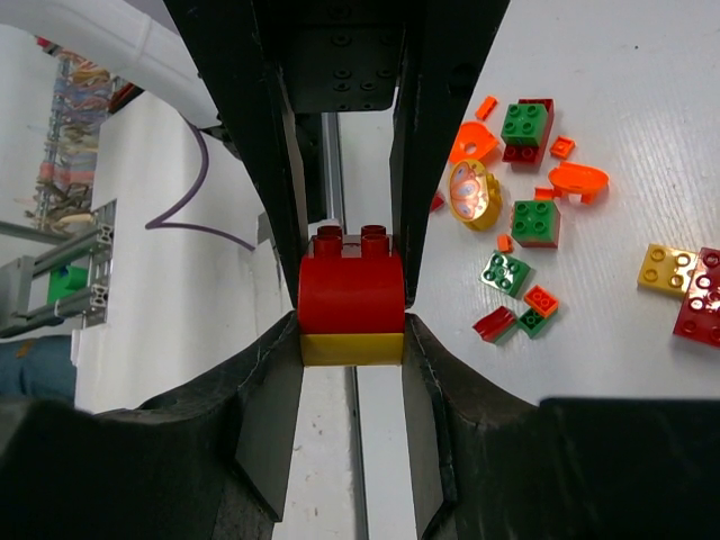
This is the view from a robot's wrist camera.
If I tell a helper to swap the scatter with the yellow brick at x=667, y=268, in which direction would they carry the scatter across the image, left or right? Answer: Right.
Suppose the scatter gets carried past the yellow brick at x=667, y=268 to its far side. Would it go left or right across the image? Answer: Right.
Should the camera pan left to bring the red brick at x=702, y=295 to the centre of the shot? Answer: No.
